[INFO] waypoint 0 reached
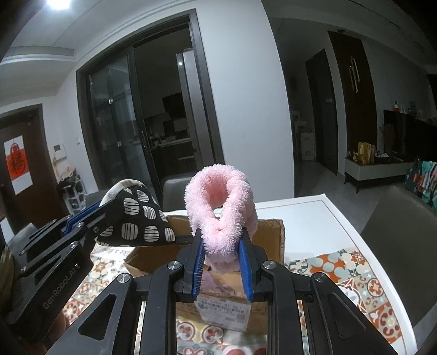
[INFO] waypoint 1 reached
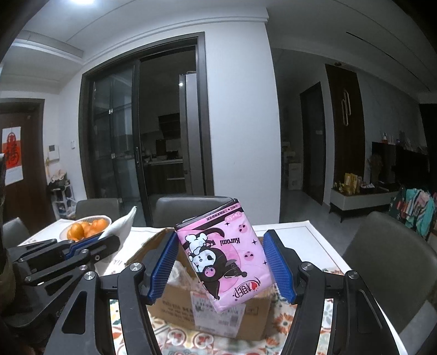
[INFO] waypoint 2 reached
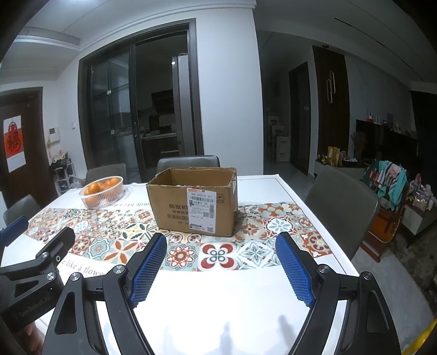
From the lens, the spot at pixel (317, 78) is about 77 inches away.
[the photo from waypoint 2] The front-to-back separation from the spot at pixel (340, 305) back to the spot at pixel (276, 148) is 134 inches.
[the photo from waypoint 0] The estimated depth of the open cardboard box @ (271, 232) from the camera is 10 inches.
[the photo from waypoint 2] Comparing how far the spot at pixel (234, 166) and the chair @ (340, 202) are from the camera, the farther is the spot at pixel (234, 166).
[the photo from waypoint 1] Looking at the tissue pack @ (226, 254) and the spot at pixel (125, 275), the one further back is the tissue pack @ (226, 254).
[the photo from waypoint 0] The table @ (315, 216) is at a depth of 18 inches.
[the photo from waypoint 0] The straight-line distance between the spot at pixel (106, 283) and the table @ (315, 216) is 26 inches.
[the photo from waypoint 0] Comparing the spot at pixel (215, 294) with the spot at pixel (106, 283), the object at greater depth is the spot at pixel (106, 283).
